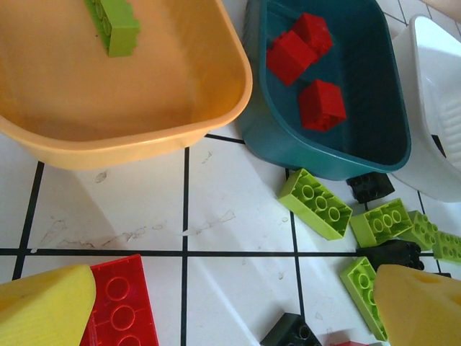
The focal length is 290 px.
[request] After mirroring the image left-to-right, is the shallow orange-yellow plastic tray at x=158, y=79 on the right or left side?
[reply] Right.
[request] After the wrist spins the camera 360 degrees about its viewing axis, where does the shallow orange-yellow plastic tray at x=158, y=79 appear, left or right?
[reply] Left.
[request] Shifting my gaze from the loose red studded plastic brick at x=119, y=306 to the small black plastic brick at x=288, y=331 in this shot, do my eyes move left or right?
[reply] Right.
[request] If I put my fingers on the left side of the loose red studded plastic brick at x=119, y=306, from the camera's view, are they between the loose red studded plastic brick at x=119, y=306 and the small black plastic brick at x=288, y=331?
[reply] No.
